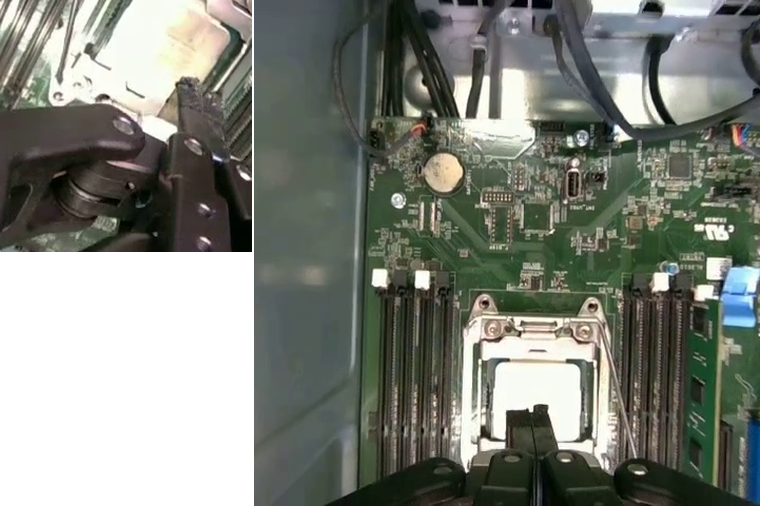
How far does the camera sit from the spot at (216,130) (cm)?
14 centimeters.
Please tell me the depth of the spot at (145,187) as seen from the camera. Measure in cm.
11 centimeters, roughly.
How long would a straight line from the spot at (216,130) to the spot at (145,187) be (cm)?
Best guess: 4 centimeters.
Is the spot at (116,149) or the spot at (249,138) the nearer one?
Closer: the spot at (116,149)
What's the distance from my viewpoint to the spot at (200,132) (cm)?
About 14 centimeters from the camera.
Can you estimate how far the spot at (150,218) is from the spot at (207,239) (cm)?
Roughly 2 centimeters.
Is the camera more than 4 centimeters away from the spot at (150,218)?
Yes
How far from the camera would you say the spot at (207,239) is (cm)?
Looks like 8 centimeters.
